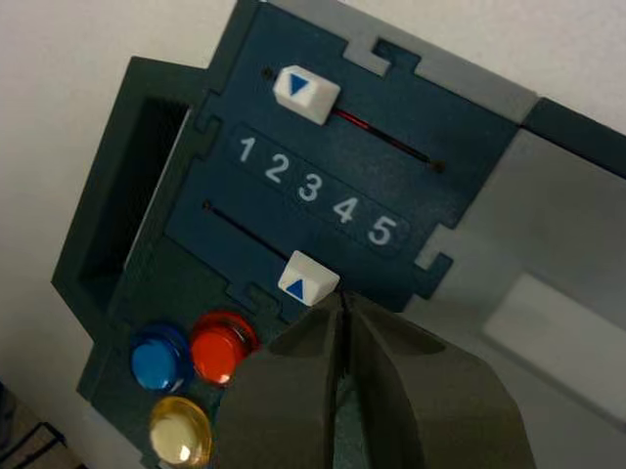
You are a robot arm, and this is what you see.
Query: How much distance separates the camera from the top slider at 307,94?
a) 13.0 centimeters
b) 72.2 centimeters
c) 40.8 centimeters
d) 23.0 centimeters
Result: a)
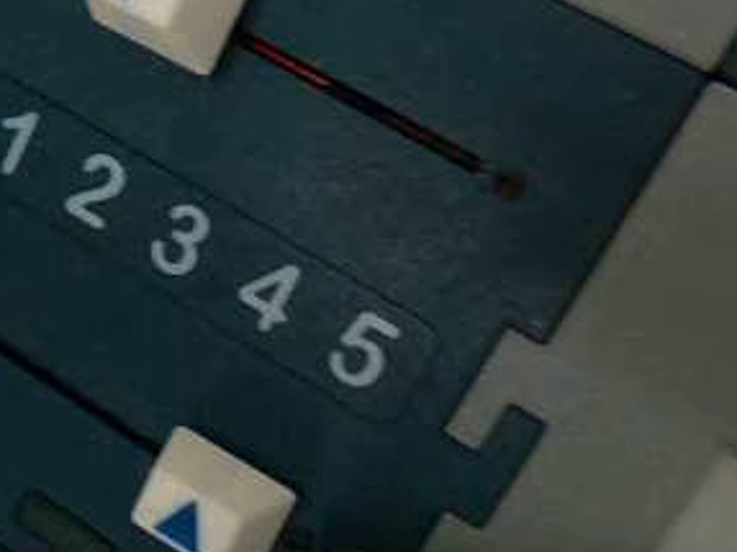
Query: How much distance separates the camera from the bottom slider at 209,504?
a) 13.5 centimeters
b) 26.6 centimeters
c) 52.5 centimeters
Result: a)
